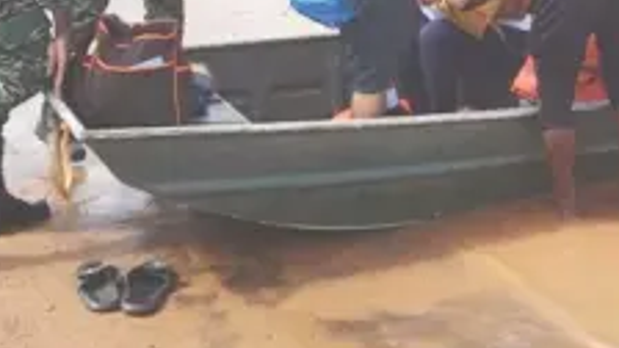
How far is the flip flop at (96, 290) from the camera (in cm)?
488.3
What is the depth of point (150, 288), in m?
4.879
